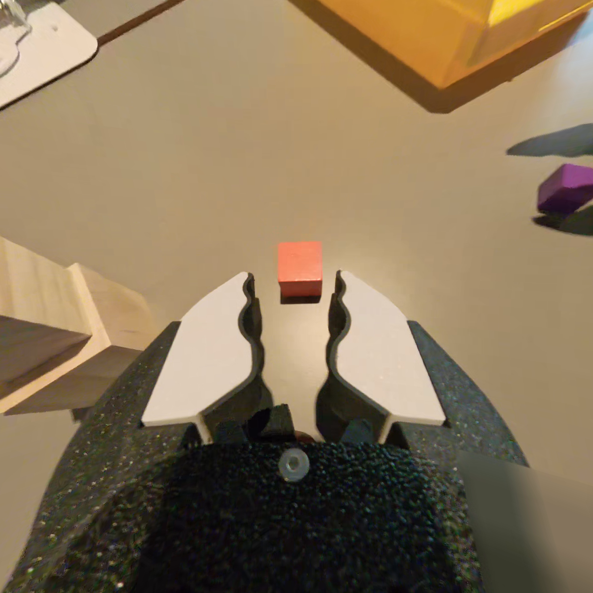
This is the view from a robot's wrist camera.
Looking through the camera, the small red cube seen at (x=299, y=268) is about 141 mm away.
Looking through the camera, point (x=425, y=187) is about 184 mm away.
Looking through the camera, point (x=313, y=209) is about 185 mm away.
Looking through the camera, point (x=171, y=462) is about 51 mm away.
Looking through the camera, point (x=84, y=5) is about 313 mm away.
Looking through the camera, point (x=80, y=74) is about 263 mm away.
